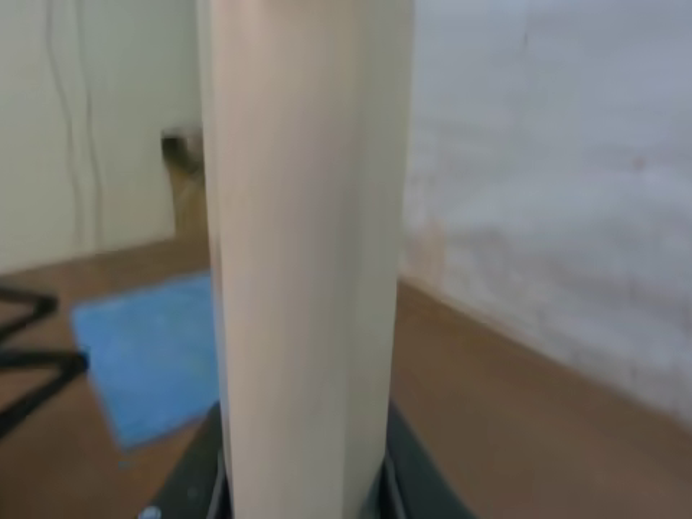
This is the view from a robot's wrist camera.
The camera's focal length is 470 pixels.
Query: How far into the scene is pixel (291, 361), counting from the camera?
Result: Around 6.3 centimetres
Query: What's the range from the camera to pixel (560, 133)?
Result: Around 57.3 centimetres
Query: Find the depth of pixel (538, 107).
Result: Around 58.6 centimetres
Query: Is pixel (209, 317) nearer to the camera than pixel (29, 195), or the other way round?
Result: Pixel (209, 317)
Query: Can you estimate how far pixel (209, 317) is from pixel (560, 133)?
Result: Around 50.6 centimetres
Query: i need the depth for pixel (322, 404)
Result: Around 6.5 centimetres
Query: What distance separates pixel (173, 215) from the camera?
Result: Around 192.7 centimetres
